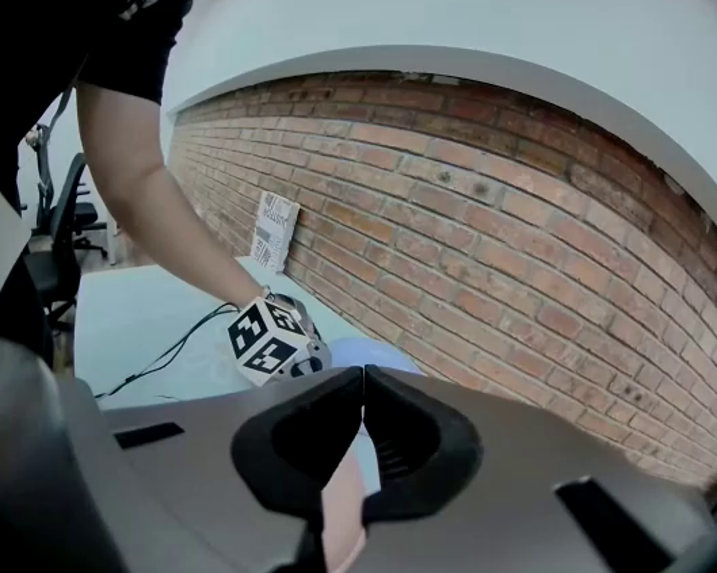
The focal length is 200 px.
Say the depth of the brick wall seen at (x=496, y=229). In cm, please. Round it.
37cm
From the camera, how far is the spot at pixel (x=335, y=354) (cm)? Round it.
45cm
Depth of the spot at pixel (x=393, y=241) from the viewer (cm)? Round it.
50cm
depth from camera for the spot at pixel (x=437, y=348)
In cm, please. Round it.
50cm
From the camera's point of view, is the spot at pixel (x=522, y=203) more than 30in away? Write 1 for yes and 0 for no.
0
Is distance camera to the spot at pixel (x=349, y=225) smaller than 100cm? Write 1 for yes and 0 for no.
1
